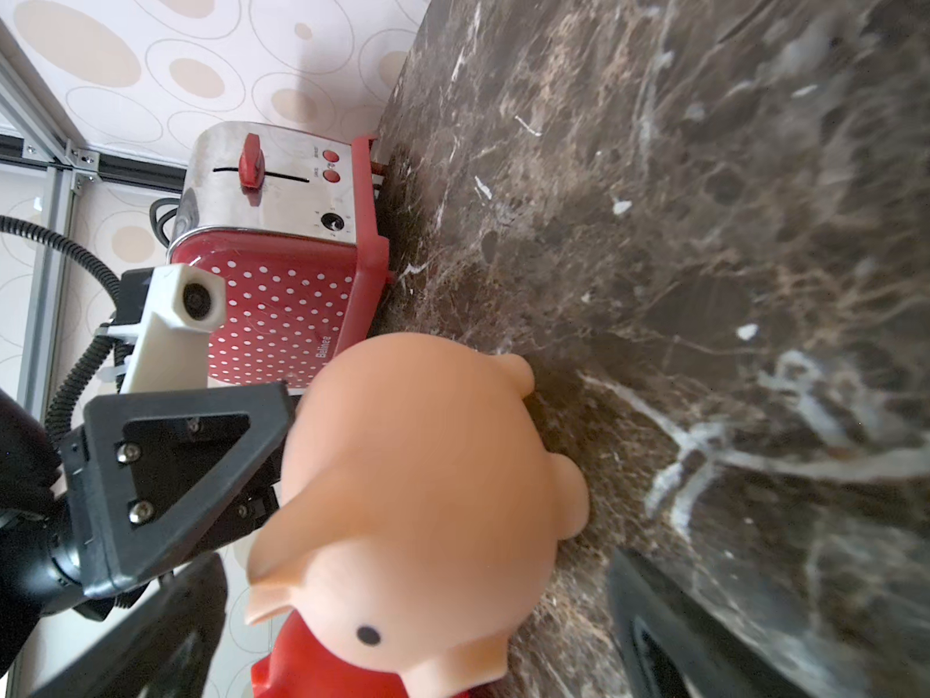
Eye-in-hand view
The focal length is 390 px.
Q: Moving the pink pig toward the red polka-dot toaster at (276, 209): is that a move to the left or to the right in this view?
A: left
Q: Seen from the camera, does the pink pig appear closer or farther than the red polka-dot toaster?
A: closer
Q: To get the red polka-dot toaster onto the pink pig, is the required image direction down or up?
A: down
